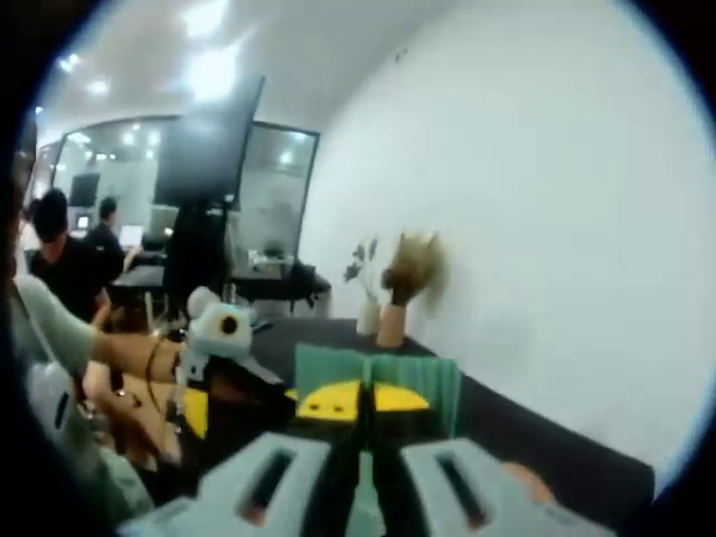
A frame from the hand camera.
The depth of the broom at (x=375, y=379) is 4.5 inches.
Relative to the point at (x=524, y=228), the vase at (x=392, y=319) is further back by 9.1 inches.
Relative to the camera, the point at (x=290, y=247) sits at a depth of 102.6 inches.
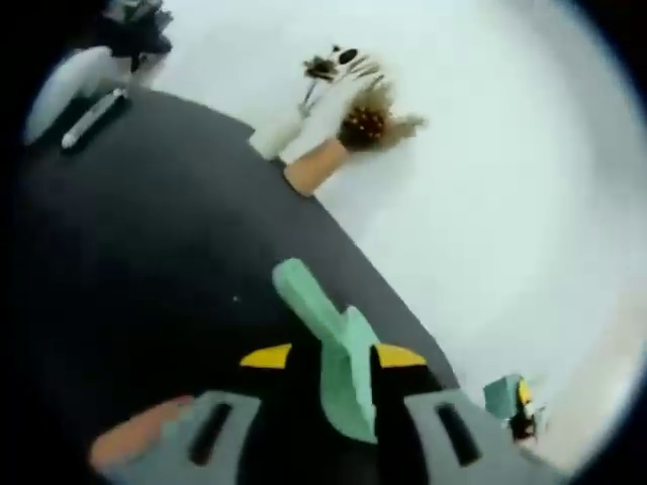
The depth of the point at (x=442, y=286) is 26.8 inches.
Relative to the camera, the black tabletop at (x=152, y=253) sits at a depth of 3.4 inches.
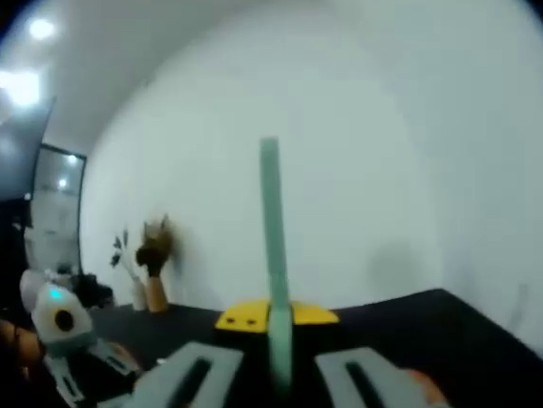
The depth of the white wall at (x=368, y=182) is 19.4 inches.
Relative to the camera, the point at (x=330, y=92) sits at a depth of 22.2 inches.
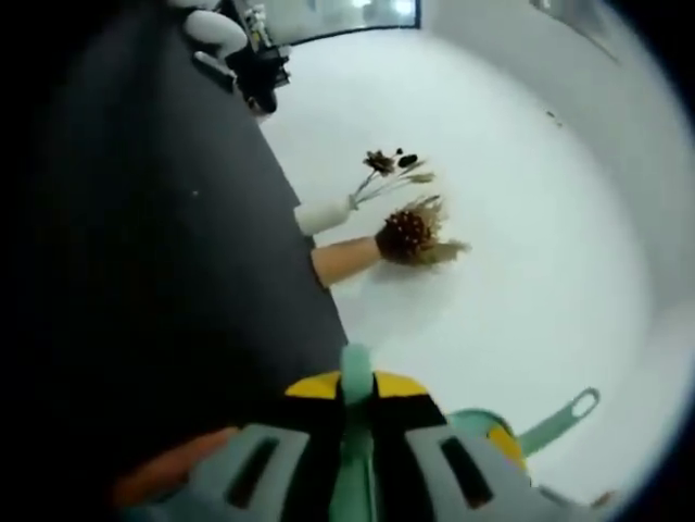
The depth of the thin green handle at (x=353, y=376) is 3.6 inches.
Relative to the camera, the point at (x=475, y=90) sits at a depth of 34.0 inches.
